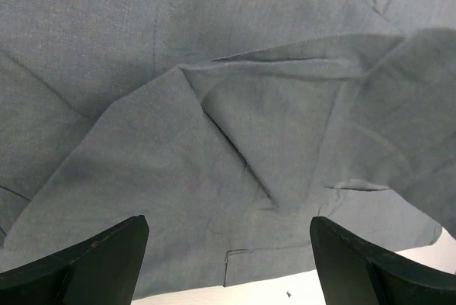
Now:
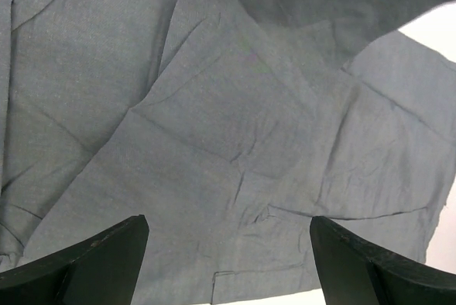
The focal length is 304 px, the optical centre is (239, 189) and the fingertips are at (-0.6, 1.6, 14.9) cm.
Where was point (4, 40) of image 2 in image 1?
out of view
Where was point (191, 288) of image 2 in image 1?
[202, 269]
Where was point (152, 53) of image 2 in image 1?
out of view
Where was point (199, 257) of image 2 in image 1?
[209, 234]
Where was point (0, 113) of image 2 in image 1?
out of view
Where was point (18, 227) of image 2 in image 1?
out of view
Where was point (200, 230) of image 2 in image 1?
[211, 205]
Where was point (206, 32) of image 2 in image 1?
out of view
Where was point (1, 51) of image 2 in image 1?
out of view
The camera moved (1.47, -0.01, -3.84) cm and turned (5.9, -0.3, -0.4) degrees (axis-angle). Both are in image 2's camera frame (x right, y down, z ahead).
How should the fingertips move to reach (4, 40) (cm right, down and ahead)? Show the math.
Same point in image 1: out of view, so can't triangulate
Estimated depth ≈ 17.1 cm
Right of the camera ≈ -13.4 cm
Down from the camera ≈ -8.4 cm
From the fingertips = (right, down, depth) − fingertips = (-13.4, -8.4, 17.1) − (-0.6, 1.6, 14.9) = (-12.8, -10.0, 2.2) cm
Would closing now pinch that exact spot? no
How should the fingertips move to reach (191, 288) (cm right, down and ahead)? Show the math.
Same point in image 1: (202, 269)
Lens distortion: small
Corrected for the turn = (202, 269) rotated by (-5.9, 0.3, 0.4) degrees = (202, 303)
Disparity in y = 303 − 288 = 15 px
Pixels from centre = 303 − 189 = 114 px
Depth = (focal length × move down − pixels from centre × move ahead) ÷ disparity = (304 × (-0.01) − 114 × (-3.84)) ÷ 15 = (-3.04 − (-437.76)) ÷ 15 = 434.72 ÷ 15 = 29.0 cm
Right of the camera = (x − centre x) × depth ÷ focal length = (191 − 239) × 29.0 ÷ 304 = -4.6 cm
Down from the camera = (y − centre y) × depth ÷ focal length = (288 − 189) × 29.0 ÷ 304 = 9.4 cm
From the fingertips = (right, down, depth) − fingertips = (-4.6, 9.4, 29.0) − (-0.6, 1.6, 14.9) = (-4.0, 7.8, 14.1) cm
Would closing now pinch that exact spot? no
